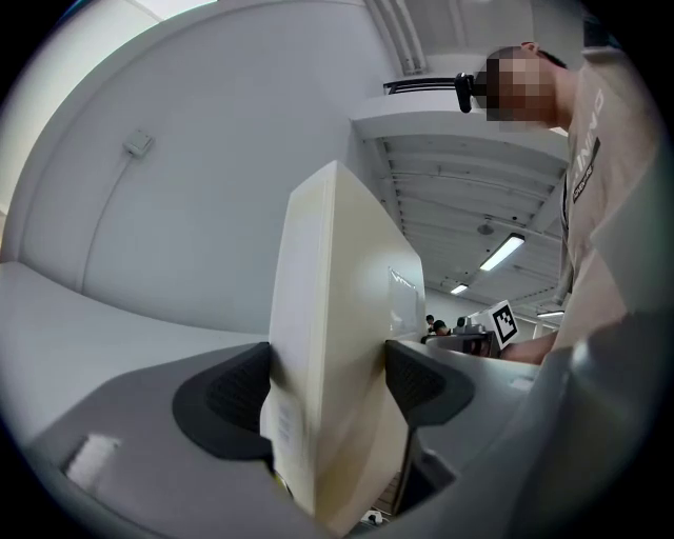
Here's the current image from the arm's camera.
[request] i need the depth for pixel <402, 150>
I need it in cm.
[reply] About 133.0 centimetres
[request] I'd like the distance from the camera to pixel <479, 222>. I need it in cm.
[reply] About 169.4 centimetres
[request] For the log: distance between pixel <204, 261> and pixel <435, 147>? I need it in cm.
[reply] About 192.1 centimetres
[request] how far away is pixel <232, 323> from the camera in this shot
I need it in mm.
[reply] About 642 millimetres
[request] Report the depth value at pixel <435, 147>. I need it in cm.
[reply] About 113.9 centimetres
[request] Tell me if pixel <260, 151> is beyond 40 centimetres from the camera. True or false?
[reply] True
